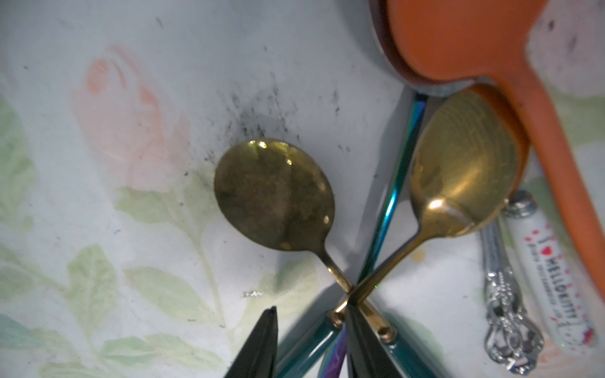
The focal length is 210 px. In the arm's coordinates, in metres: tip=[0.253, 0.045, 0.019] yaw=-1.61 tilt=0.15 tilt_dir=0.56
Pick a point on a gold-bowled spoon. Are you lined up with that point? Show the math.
Gold-bowled spoon: pixel (275, 196)
Going straight down, the gripper lands at: (306, 297)
Error right in the image ≈ -0.012 m
Error up in the image ≈ 0.052 m
Image right, in the arm's axes = (cos(yaw), sin(yaw)) = (cos(-1.61), sin(-1.61)) = (-0.039, -0.999)
Image up, in the arm's axes = (-sin(yaw), cos(yaw)) = (0.999, -0.039)
Move = error right · image right + error up · image up = -0.012 · (-0.039, -0.999) + 0.052 · (0.999, -0.039) = (0.052, 0.010) m
New position = tip + move = (0.253, 0.045) + (0.052, 0.010) = (0.305, 0.055) m
Length of the move = √(0.052² + 0.010²) = 0.053 m
Lined up (within 0.02 m)? 0.053 ≥ 0.02, so no
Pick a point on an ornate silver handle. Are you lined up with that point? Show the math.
Ornate silver handle: pixel (504, 294)
Going straight down, the gripper lands at: (306, 297)
Error right in the image ≈ 0.090 m
Error up in the image ≈ 0.008 m
Image right, in the arm's axes = (cos(yaw), sin(yaw)) = (cos(-1.61), sin(-1.61)) = (-0.039, -0.999)
Image up, in the arm's axes = (-sin(yaw), cos(yaw)) = (0.999, -0.039)
Move = error right · image right + error up · image up = 0.090 · (-0.039, -0.999) + 0.008 · (0.999, -0.039) = (0.004, -0.090) m
New position = tip + move = (0.253, 0.045) + (0.004, -0.090) = (0.257, -0.045) m
Length of the move = √(0.004² + (-0.090)²) = 0.090 m
Lined up (within 0.02 m)? 0.090 ≥ 0.02, so no
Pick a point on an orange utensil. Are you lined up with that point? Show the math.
Orange utensil: pixel (458, 38)
Going straight down, the gripper lands at: (306, 297)
Error right in the image ≈ 0.041 m
Error up in the image ≈ 0.098 m
Image right, in the arm's axes = (cos(yaw), sin(yaw)) = (cos(-1.61), sin(-1.61)) = (-0.039, -0.999)
Image up, in the arm's axes = (-sin(yaw), cos(yaw)) = (0.999, -0.039)
Move = error right · image right + error up · image up = 0.041 · (-0.039, -0.999) + 0.098 · (0.999, -0.039) = (0.096, -0.045) m
New position = tip + move = (0.253, 0.045) + (0.096, -0.045) = (0.349, 0.000) m
Length of the move = √(0.096² + (-0.045)²) = 0.106 m
Lined up (within 0.02 m)? 0.106 ≥ 0.02, so no
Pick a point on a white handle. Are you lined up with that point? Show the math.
White handle: pixel (550, 271)
Going straight down, the gripper lands at: (306, 297)
Error right in the image ≈ 0.097 m
Error up in the image ≈ 0.025 m
Image right, in the arm's axes = (cos(yaw), sin(yaw)) = (cos(-1.61), sin(-1.61)) = (-0.039, -0.999)
Image up, in the arm's axes = (-sin(yaw), cos(yaw)) = (0.999, -0.039)
Move = error right · image right + error up · image up = 0.097 · (-0.039, -0.999) + 0.025 · (0.999, -0.039) = (0.021, -0.098) m
New position = tip + move = (0.253, 0.045) + (0.021, -0.098) = (0.274, -0.053) m
Length of the move = √(0.021² + (-0.098)²) = 0.100 m
Lined up (within 0.02 m)? 0.100 ≥ 0.02, so no
